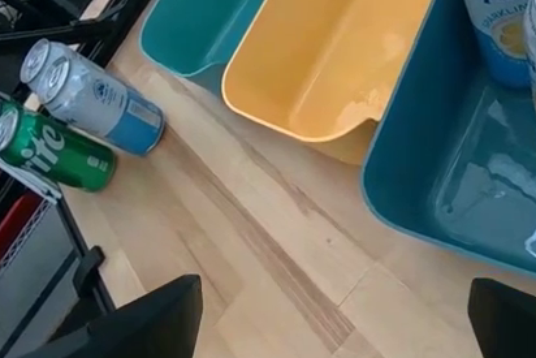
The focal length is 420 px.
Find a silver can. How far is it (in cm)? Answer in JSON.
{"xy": [85, 96], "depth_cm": 41.8}
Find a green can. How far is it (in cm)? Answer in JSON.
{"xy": [33, 142], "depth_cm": 44.8}
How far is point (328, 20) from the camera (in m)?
0.38
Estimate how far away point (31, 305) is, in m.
2.08
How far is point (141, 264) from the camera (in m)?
0.45
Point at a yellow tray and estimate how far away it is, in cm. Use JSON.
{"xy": [314, 69], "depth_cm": 38.9}
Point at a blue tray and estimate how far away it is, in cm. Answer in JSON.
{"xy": [465, 182], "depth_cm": 28.7}
